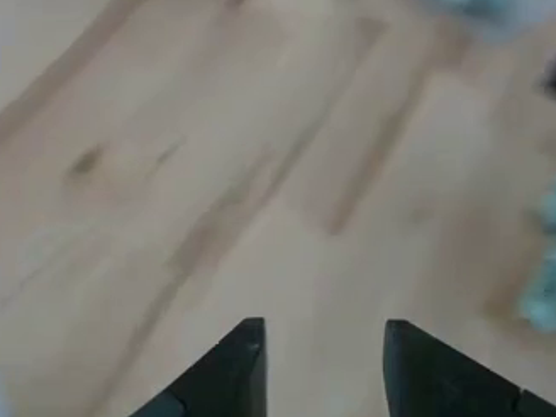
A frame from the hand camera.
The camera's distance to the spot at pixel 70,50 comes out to 29.3cm.
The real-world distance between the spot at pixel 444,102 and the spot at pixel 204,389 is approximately 32.3cm.
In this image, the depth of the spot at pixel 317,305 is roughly 27.6cm.
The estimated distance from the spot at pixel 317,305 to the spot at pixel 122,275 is 9.7cm.
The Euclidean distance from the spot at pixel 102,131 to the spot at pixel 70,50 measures 5.0cm.
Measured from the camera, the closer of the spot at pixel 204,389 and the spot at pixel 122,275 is the spot at pixel 204,389.
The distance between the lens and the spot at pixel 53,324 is 23.5cm.
